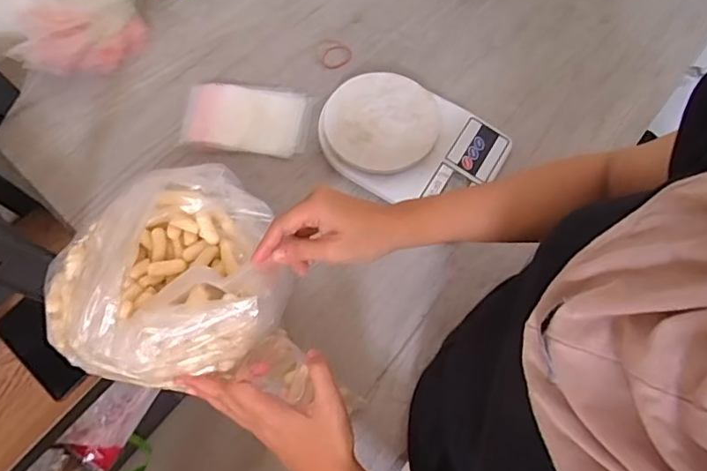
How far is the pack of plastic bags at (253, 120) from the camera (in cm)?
62.7
